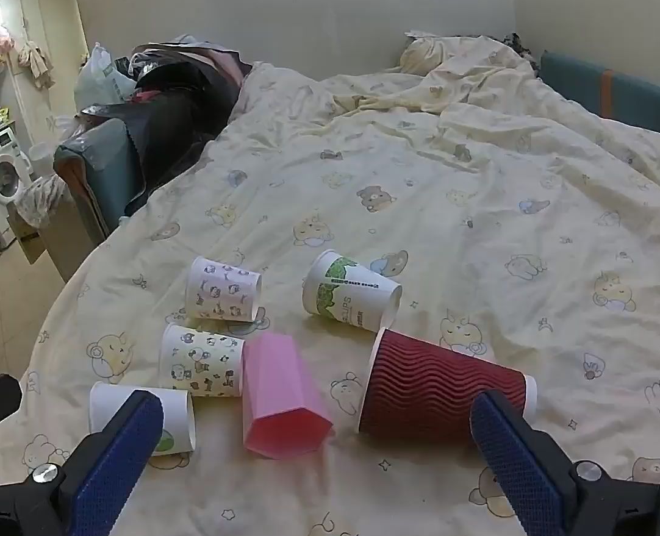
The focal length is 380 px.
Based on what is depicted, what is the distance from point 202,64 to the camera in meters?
1.099

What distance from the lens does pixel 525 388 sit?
0.238 metres

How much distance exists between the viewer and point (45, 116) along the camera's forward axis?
227.2 cm

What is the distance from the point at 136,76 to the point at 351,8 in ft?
3.074

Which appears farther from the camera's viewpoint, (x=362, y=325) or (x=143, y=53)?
(x=143, y=53)

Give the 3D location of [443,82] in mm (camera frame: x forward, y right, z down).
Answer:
(1125, 386, -633)

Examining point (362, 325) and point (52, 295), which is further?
point (52, 295)

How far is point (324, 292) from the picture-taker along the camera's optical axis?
1.182 ft

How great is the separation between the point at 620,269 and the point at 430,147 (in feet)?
1.690

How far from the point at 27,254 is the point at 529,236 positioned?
130.9 cm

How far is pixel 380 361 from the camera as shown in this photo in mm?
251

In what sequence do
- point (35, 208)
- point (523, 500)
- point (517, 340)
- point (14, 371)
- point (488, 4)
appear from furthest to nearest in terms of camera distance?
1. point (488, 4)
2. point (14, 371)
3. point (35, 208)
4. point (517, 340)
5. point (523, 500)

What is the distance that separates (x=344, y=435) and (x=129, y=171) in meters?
0.644

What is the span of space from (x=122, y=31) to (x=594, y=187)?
1852 millimetres

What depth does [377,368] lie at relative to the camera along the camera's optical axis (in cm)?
24.8

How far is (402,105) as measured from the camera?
3.546 ft

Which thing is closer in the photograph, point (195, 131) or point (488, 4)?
point (195, 131)

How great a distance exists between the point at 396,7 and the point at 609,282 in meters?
1.534

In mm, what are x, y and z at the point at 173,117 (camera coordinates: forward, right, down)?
(879, -409, -405)

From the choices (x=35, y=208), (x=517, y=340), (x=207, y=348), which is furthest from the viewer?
(x=35, y=208)

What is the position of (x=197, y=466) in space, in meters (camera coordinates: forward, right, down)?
(0.261, -0.107, 0.161)

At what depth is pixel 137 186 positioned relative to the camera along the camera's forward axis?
68.3 centimetres

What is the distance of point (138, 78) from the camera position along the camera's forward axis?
107.6 cm
